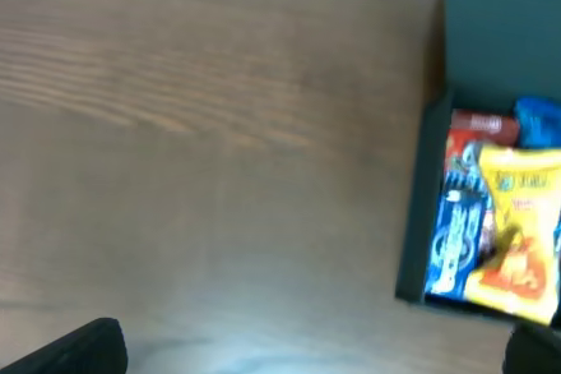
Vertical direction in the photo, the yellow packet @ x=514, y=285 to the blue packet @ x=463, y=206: up.
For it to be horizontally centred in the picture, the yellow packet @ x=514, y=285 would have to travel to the left.
